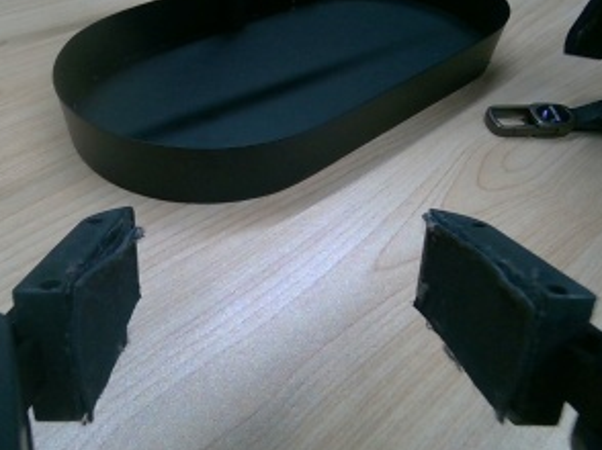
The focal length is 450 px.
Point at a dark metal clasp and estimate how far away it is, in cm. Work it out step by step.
Position in the image: (537, 119)
Endpoints: (486, 119), (574, 119)
Apparent size = 574 - 486 = 88 px
Actual size ≈ 4.3 cm
Distance = focal length × actual size / apparent size = 450 × 4.3 / 88 = 22.0 cm
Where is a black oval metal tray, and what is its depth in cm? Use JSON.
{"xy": [230, 84], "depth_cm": 26.2}
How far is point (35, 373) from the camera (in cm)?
7.1
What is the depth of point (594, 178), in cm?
21.0
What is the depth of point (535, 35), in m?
0.318
